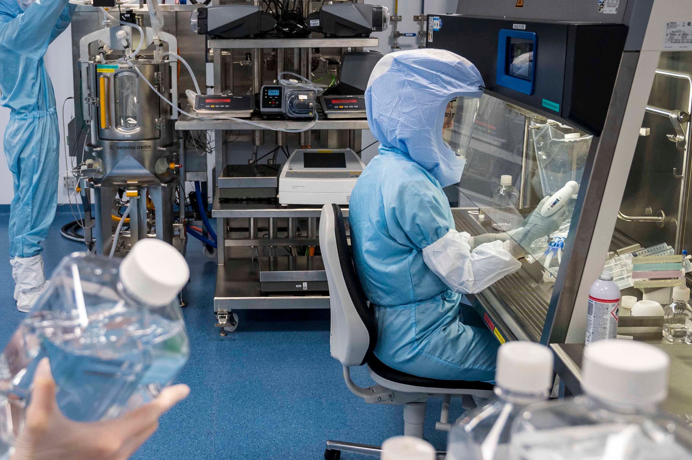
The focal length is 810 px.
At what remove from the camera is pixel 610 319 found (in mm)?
1690

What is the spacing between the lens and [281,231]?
16.2 feet

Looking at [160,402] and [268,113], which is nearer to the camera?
[160,402]

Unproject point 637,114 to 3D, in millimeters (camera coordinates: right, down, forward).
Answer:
(542, -219, 1625)

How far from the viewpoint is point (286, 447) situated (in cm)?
291

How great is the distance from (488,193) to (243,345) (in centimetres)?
138

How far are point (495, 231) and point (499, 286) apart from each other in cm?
39

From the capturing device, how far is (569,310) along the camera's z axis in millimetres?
1779

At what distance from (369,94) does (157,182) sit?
76.3 inches

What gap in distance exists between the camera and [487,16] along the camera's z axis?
2.37m

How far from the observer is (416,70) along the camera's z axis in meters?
2.48

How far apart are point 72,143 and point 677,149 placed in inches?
158

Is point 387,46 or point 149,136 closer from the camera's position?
point 149,136

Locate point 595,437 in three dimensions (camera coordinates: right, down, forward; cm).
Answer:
(21, 17, 71)

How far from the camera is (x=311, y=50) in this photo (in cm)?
452

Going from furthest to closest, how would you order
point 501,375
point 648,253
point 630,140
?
point 648,253 → point 630,140 → point 501,375

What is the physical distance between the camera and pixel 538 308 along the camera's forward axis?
2.22 meters

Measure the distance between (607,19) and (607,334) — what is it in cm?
62

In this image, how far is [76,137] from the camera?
5.14 m

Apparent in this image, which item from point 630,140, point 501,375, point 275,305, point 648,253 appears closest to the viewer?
point 501,375

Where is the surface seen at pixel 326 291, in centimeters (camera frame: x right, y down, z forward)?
(-11, 31, 407)

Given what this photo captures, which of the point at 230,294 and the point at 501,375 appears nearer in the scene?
the point at 501,375

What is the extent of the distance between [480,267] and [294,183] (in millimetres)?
1663
